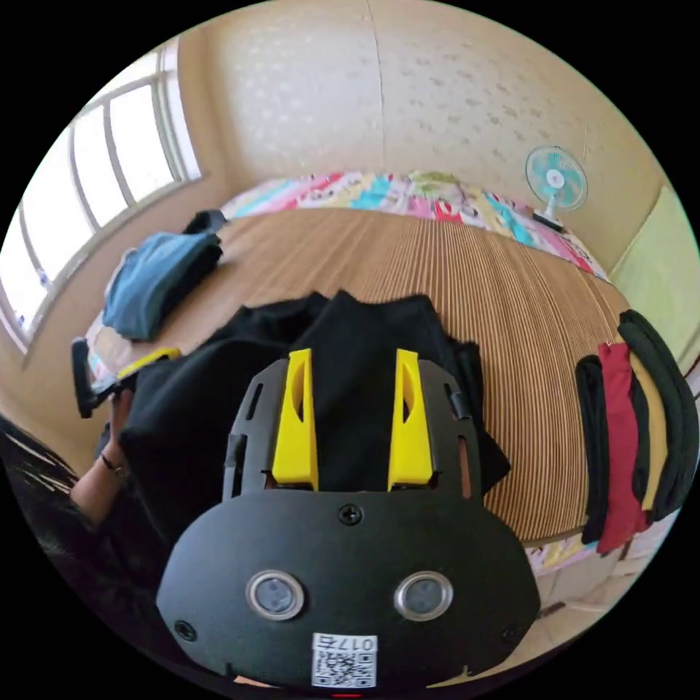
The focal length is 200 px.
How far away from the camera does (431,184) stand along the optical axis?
0.747 metres

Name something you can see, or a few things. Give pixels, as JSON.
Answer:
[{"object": "black long sleeve", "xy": [364, 343]}]

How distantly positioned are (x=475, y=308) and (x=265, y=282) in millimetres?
428

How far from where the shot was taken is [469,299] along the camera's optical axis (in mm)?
342

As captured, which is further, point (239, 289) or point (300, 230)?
point (300, 230)

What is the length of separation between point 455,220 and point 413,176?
608mm

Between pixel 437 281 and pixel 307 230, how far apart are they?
0.415 metres

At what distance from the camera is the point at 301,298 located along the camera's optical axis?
0.350 meters

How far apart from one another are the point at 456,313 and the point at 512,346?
0.376 ft

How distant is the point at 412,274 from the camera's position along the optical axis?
0.392 meters

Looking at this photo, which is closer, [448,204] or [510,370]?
[510,370]

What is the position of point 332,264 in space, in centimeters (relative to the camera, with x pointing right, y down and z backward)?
(-3.3, -20.0, -43.1)

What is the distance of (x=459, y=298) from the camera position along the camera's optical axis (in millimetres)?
345

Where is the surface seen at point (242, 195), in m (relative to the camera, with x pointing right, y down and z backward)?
(-0.721, -1.091, -1.041)

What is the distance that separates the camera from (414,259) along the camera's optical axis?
42.3 cm

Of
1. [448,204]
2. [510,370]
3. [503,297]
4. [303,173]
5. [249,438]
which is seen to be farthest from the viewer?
[303,173]

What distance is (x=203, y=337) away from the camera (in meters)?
0.334

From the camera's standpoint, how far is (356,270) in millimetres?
410
